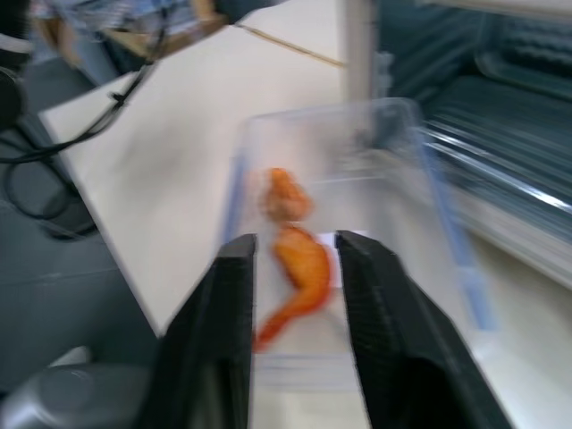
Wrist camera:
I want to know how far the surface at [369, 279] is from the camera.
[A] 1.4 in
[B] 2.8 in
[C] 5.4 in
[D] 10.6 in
B
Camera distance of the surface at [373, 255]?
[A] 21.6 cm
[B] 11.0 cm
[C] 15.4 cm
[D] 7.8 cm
D
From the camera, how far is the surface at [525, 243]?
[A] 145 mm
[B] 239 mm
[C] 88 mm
B
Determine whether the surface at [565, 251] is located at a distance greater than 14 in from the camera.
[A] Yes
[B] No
B
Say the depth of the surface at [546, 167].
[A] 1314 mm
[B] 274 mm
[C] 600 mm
B
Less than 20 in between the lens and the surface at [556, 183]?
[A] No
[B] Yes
B
